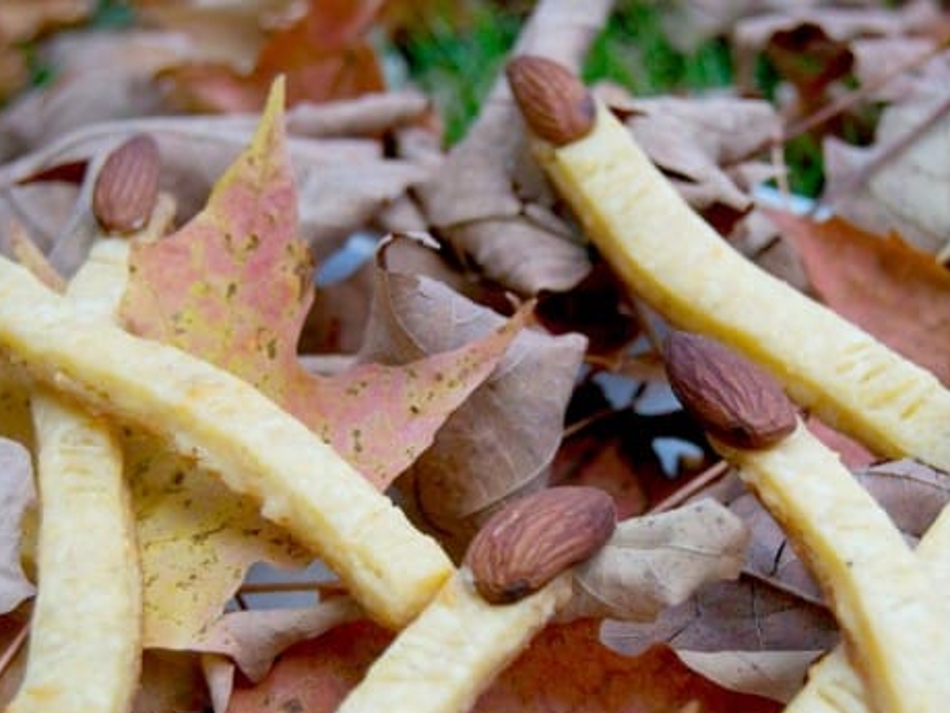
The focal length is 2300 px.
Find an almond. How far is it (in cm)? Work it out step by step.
Location: (537, 540)
Opposite edges: (473, 577), (610, 499)
Span in the image = √((610 - 473)² + (577 - 499)²) = 158 px
Physical span ≈ 2.2 cm
Depth = focal length × physical span / span in the image = 2300 × 2.2 / 158 = 32.0 cm
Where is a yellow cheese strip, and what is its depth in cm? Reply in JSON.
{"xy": [773, 317], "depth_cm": 36.0}
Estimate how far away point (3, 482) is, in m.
0.338
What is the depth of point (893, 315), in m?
0.405
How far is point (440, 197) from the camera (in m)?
0.424
